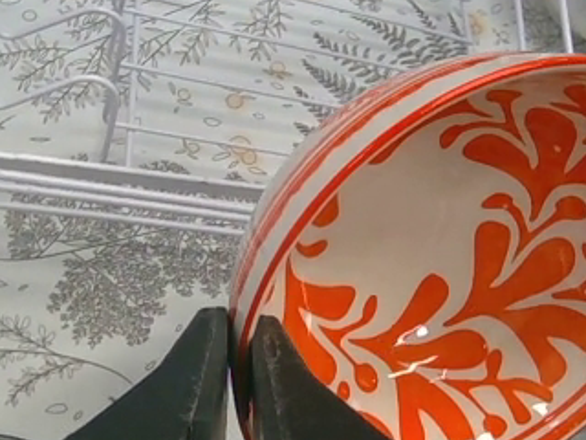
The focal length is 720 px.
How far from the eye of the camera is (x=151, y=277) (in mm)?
324

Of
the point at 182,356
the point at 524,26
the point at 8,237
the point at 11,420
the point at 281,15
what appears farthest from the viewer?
the point at 524,26

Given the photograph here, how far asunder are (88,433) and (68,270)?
0.237 meters

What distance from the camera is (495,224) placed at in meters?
0.194

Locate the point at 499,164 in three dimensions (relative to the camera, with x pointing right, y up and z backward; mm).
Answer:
(51, 14, -183)

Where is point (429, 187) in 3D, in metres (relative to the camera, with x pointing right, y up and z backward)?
(0.035, 0.008, -0.186)

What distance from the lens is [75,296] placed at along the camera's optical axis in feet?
1.010

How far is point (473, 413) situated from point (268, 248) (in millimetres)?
98

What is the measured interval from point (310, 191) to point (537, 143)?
7.6cm

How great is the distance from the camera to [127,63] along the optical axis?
0.349m

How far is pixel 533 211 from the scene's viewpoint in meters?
0.190

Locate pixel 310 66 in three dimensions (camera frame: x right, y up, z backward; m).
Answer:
(0.009, 0.082, -0.393)

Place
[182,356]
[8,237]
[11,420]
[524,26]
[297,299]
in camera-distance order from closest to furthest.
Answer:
[182,356]
[297,299]
[11,420]
[8,237]
[524,26]

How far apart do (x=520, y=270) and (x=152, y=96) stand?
0.707ft

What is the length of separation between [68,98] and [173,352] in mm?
248

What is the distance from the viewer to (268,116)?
373 mm

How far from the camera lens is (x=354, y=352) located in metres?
0.194

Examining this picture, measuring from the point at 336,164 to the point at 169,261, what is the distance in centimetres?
21.5

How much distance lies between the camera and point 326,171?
12.6 cm

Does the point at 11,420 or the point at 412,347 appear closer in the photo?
the point at 412,347

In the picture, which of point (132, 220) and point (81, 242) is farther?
point (81, 242)

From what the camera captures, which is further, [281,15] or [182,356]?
[281,15]

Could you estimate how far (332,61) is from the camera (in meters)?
0.399
